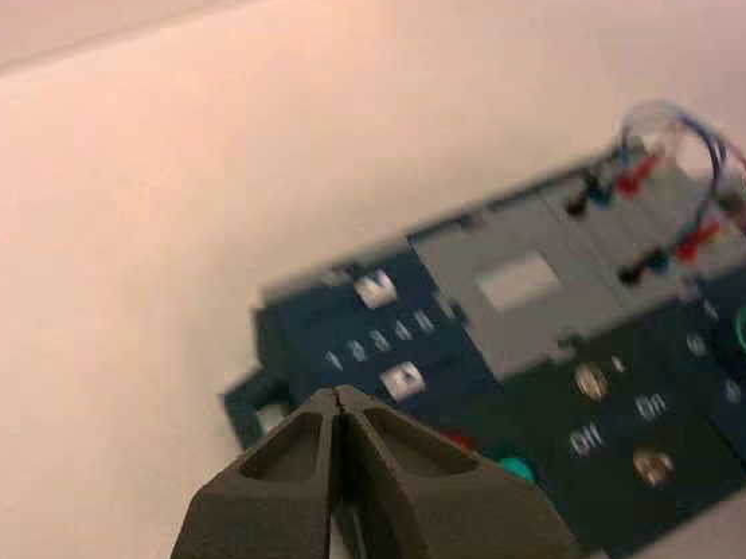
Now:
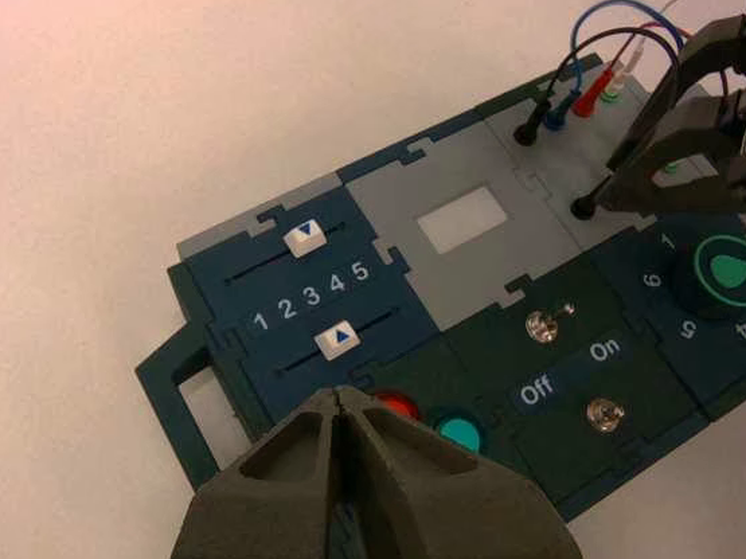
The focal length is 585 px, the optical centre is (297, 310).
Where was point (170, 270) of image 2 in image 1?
[253, 311]
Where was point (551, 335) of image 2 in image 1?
[600, 389]
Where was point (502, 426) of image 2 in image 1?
[554, 470]
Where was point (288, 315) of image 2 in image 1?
[358, 356]
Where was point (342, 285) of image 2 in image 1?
[407, 333]
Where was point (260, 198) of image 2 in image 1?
[334, 251]
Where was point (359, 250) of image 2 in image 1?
[424, 303]
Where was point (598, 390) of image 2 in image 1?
[645, 443]
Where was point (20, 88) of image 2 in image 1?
[125, 151]
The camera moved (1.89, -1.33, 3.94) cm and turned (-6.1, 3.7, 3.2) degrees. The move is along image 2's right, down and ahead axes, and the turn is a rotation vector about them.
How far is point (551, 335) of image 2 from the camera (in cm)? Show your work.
In image 1: (600, 389)
Lens distortion: small
With the camera's turn undone = (600, 389) rotated by (6.1, -3.7, -3.2) degrees = (554, 310)
Shift in y = 310 − 335 = -25 px
Pixels from centre = 310 − 310 = 0 px
Depth = (focal length × move down − pixels from centre × move ahead) ÷ shift = (585 × (-1.33) − 0 × 3.94) ÷ (-25) = (-778.05 − 0) ÷ (-25) = -778.05 ÷ (-25) = 31.1 cm
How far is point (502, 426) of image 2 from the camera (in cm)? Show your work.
In image 1: (554, 470)
Lens distortion: small
With the camera's turn undone = (554, 470) rotated by (6.1, -3.7, -3.2) degrees = (512, 389)
Shift in y = 389 − 426 = -37 px
Pixels from centre = 389 − 310 = 79 px
Depth = (focal length × move down − pixels from centre × move ahead) ÷ shift = (585 × (-1.33) − 79 × 3.94) ÷ (-37) = (-778.05 − 311.26) ÷ (-37) = -1089.31 ÷ (-37) = 29.4 cm
